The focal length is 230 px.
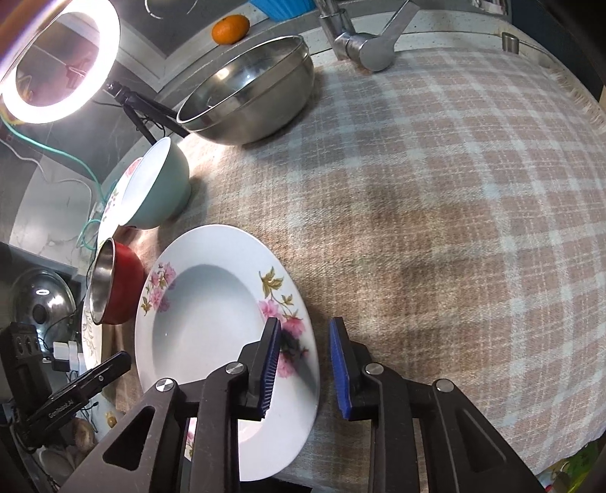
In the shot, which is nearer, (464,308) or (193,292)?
(464,308)

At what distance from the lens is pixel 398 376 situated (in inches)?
2.89

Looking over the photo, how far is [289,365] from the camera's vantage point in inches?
4.62

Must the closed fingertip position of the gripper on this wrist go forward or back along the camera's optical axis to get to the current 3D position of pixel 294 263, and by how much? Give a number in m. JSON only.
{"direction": "forward", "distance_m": 0.033}

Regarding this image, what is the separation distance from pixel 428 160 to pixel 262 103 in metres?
0.130

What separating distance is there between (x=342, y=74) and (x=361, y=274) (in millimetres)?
227

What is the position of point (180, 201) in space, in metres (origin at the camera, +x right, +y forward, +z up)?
(-0.131, 0.217, 0.066)

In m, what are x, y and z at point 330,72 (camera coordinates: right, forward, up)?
(0.031, 0.204, 0.223)

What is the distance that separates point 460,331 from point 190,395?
138 mm

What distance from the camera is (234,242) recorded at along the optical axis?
153 millimetres

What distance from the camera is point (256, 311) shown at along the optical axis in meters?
0.152

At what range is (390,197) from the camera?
14.6 centimetres

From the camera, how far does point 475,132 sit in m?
0.126

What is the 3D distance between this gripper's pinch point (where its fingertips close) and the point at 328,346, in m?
0.022

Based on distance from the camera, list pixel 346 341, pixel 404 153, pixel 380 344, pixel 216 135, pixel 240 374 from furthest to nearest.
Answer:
pixel 216 135, pixel 404 153, pixel 380 344, pixel 346 341, pixel 240 374

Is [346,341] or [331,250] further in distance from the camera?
[331,250]

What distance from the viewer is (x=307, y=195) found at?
0.171 meters

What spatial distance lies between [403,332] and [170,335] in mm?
195

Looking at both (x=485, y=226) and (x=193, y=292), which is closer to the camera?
(x=485, y=226)

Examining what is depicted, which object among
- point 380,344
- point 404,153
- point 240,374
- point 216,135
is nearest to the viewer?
point 240,374

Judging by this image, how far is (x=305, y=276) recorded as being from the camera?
0.157 meters

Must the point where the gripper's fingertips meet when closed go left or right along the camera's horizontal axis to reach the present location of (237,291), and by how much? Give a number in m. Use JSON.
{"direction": "left", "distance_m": 0.048}

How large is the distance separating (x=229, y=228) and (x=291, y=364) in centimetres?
9.9

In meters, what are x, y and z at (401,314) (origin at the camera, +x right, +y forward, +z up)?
(0.056, 0.126, -0.030)

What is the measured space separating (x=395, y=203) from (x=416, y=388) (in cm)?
11.5

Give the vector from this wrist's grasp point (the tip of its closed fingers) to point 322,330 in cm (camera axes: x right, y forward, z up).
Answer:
(1.0, 1.3, -0.6)

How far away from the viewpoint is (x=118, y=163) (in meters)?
0.466
